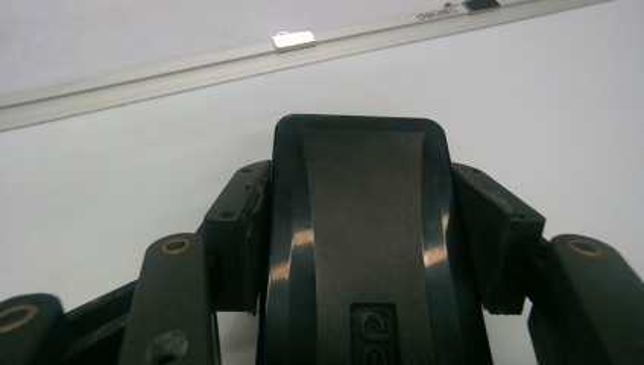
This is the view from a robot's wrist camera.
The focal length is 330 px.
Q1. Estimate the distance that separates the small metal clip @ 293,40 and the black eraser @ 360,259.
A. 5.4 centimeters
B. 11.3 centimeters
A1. B

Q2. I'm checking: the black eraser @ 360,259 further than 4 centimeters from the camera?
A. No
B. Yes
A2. B

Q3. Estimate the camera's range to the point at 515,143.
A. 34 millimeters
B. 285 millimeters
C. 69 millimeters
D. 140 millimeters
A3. D

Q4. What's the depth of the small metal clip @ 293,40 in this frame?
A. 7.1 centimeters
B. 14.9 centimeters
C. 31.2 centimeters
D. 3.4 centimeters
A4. B

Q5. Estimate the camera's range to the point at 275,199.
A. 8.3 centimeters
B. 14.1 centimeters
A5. A

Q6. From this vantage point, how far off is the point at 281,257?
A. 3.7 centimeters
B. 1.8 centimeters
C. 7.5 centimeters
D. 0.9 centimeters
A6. C

